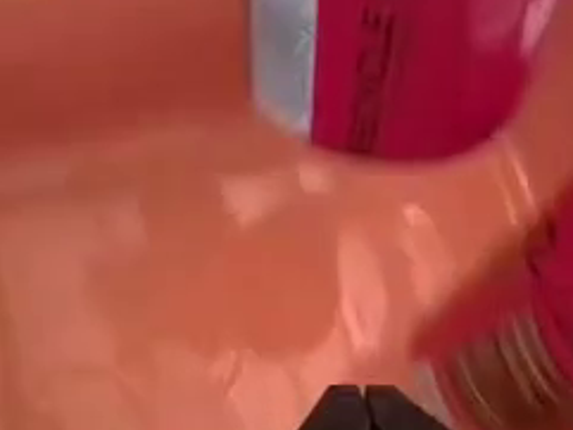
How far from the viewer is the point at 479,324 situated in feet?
0.69

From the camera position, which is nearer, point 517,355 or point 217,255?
point 517,355

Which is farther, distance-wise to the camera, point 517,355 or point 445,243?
point 445,243

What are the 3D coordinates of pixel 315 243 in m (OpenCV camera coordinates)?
(0.010, 0.011, 0.282)

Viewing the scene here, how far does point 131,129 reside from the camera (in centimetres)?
28.0

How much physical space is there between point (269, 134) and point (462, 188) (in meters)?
0.08

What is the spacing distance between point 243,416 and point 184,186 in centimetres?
8.6

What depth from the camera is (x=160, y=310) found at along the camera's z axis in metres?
0.27

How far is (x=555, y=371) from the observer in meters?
0.17

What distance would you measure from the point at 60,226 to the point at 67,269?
0.053 ft

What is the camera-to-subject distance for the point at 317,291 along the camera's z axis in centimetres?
27.6

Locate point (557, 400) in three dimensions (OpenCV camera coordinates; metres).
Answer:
(0.062, 0.042, 0.171)

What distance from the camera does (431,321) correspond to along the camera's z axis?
0.27 meters

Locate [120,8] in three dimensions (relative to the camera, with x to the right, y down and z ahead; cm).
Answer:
(-4.7, -5.8, 22.9)

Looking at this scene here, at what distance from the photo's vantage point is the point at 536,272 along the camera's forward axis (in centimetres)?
17.3

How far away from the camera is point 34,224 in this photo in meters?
0.27

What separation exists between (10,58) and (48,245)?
0.07 meters

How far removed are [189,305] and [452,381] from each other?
9.4 centimetres

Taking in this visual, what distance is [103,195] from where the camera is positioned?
0.28 metres

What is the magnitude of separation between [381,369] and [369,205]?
0.06 meters
